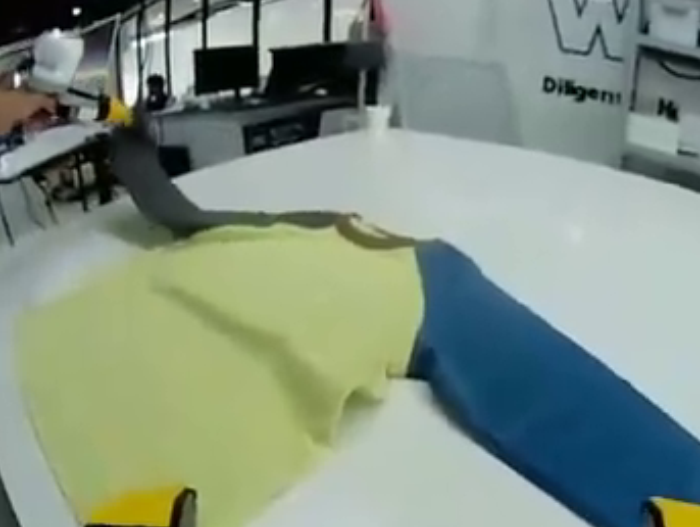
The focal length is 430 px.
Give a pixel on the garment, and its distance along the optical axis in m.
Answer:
[223, 354], 0.308 m

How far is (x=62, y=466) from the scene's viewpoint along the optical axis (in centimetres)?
20.7

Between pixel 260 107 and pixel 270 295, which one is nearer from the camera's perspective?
pixel 270 295

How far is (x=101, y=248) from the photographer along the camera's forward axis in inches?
20.73

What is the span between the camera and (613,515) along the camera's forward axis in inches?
6.42

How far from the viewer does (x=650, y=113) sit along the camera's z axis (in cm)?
198.0

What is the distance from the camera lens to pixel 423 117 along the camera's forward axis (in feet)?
4.339

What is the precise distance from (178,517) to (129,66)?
24.378 feet

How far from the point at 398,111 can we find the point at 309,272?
103.5 centimetres

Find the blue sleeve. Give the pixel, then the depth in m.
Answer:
(601,425), 0.220 m

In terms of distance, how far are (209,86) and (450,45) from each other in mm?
1668

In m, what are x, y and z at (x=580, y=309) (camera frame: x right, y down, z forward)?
(0.205, 0.039, 0.347)

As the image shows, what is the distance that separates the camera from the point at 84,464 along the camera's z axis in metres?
0.210

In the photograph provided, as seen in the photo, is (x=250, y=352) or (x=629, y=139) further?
(x=629, y=139)

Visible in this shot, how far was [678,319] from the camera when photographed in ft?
1.062

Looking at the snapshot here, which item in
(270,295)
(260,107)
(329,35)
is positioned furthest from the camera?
(329,35)

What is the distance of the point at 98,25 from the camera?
71.6cm

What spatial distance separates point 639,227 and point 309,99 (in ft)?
7.841

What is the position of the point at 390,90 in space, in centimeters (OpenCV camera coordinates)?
(24.9, -117.8, 277.7)
